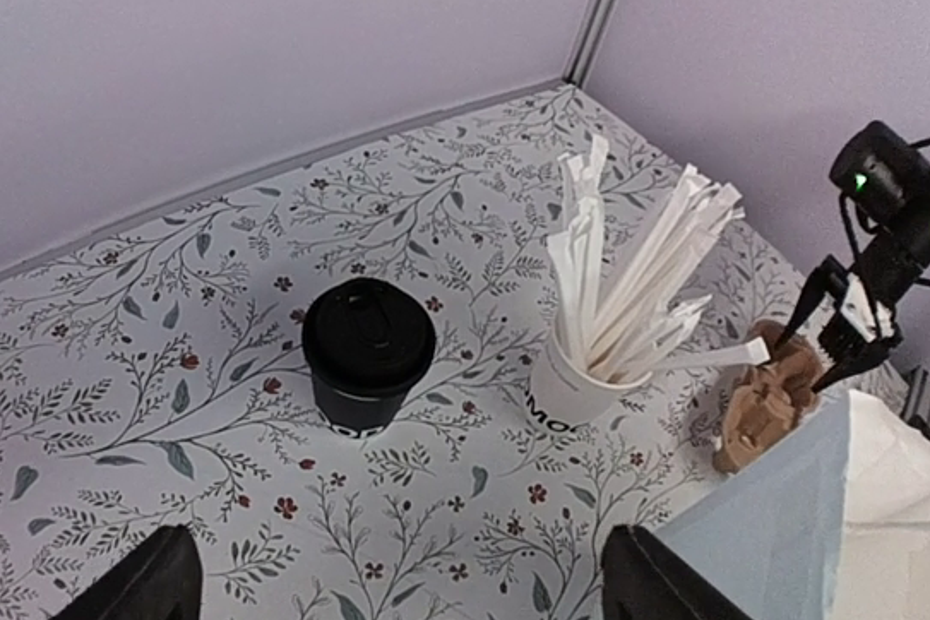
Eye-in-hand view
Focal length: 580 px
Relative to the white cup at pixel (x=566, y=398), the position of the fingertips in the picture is lower.
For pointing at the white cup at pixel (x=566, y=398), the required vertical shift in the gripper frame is down.
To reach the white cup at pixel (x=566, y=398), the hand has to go right.
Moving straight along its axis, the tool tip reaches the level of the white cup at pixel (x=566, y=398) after 27.3 centimeters.
